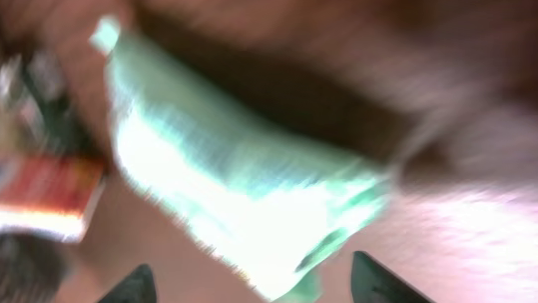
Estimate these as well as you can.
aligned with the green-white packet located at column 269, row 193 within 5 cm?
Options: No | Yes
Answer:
Yes
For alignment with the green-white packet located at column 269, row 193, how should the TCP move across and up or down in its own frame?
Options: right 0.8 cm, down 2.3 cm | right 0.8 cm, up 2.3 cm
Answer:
right 0.8 cm, up 2.3 cm
